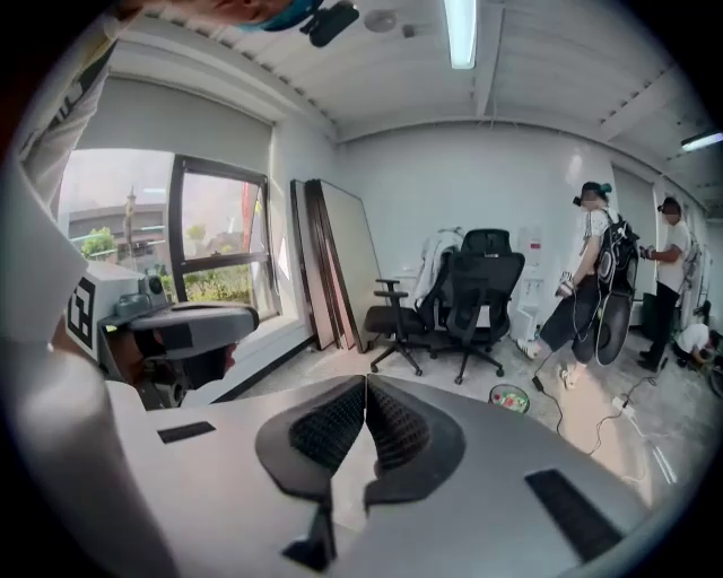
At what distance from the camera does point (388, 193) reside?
215.5 cm

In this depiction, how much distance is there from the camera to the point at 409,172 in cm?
199.9

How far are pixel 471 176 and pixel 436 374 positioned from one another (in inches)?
91.72

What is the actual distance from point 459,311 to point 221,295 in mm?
2069

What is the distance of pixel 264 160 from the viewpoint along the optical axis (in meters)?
1.50

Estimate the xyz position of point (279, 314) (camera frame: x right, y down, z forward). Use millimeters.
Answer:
(-934, 294, 1781)

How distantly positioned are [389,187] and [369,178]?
0.33 m

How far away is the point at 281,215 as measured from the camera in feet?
5.14

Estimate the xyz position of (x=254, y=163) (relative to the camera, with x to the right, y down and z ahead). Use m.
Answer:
(-1.163, -1.341, 1.403)

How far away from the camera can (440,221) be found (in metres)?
1.99

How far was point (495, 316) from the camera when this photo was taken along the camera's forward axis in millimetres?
1062

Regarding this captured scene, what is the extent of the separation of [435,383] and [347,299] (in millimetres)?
1099

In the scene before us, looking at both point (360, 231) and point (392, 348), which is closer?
point (392, 348)

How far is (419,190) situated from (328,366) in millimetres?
2348

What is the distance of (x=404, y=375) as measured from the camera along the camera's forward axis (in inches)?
54.28

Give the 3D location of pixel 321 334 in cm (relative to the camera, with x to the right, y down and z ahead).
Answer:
(-45.2, 50.2, 177.1)

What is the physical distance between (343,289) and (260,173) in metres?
1.57

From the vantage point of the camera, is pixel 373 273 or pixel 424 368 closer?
pixel 424 368

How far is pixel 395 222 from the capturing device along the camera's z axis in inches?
86.41

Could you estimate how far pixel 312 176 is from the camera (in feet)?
6.03

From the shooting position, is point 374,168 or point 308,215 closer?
point 308,215
